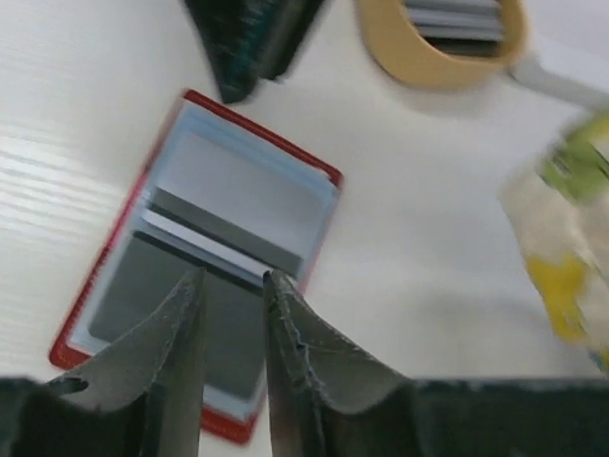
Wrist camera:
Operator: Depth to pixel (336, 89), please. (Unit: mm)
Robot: 344mm.
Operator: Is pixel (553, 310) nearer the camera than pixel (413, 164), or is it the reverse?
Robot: Pixel (553, 310).
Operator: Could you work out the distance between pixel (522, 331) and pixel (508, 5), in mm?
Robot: 211mm.
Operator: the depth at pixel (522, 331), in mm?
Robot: 362mm.
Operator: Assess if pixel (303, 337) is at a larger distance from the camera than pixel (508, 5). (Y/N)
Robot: N.
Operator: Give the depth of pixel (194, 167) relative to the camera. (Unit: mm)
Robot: 279mm.
